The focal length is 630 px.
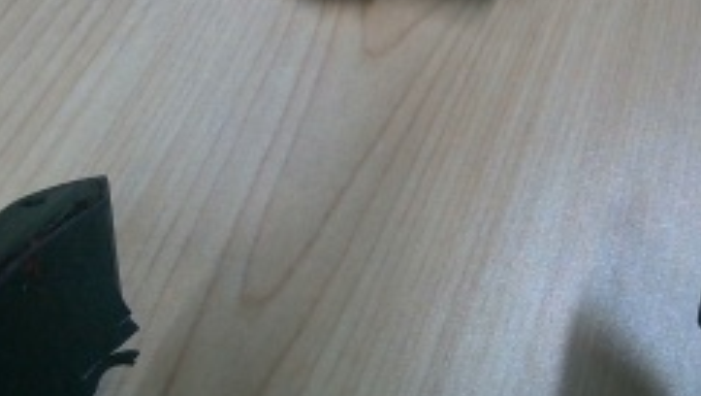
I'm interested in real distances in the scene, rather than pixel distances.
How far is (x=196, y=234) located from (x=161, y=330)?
0.060 ft

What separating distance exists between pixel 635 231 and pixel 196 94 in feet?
0.295

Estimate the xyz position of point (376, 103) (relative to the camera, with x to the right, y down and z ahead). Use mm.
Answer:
(5, -19, 129)

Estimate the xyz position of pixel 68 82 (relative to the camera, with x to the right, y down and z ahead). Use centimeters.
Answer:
(-5.9, -2.4, 13.1)

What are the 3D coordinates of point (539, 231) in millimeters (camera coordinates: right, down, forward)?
(35, 6, 117)

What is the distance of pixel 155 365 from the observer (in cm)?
10.5

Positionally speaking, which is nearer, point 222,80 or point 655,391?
point 655,391

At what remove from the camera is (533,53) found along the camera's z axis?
5.35 inches

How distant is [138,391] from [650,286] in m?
0.090

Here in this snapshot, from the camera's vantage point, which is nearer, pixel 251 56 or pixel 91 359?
pixel 91 359

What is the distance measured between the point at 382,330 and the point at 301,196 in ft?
0.097

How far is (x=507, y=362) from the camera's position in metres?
0.106

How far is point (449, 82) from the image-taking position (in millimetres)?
132

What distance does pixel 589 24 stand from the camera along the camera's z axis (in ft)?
0.459

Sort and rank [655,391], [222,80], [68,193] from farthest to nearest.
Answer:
[222,80] → [655,391] → [68,193]

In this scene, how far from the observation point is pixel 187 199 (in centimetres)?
11.9

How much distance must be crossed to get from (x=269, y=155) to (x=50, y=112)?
0.046 metres

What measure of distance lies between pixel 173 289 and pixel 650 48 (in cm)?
11.2

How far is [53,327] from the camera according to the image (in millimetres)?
73

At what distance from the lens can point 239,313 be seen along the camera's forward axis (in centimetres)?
11.0

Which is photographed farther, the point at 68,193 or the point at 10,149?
the point at 10,149

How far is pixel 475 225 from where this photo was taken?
117 mm

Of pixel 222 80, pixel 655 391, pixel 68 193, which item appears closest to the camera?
pixel 68 193
